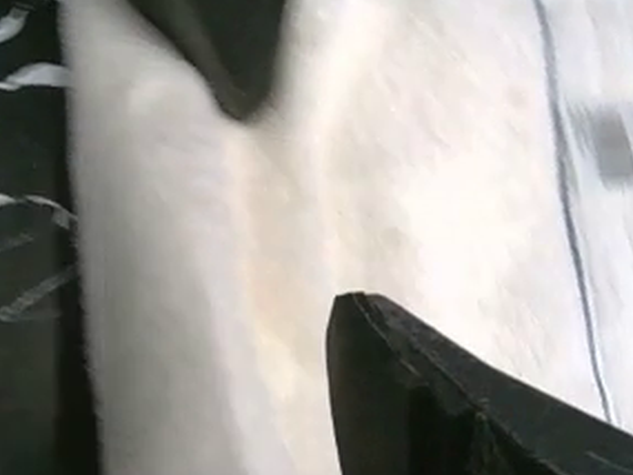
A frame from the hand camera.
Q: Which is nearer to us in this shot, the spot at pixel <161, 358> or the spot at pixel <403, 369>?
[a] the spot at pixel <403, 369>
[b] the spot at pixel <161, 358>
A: [a] the spot at pixel <403, 369>
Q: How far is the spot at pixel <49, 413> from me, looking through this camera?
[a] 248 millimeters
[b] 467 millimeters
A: [a] 248 millimeters
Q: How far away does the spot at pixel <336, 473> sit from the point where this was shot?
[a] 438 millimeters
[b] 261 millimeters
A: [b] 261 millimeters
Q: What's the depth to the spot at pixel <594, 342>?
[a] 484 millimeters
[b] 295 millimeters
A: [b] 295 millimeters
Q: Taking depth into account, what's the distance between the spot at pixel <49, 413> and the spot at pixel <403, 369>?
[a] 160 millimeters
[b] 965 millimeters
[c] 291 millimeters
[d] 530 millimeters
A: [a] 160 millimeters
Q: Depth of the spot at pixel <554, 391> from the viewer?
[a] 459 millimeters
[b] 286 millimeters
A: [b] 286 millimeters
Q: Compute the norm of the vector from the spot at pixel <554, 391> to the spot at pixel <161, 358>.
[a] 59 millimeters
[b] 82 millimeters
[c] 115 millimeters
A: [c] 115 millimeters
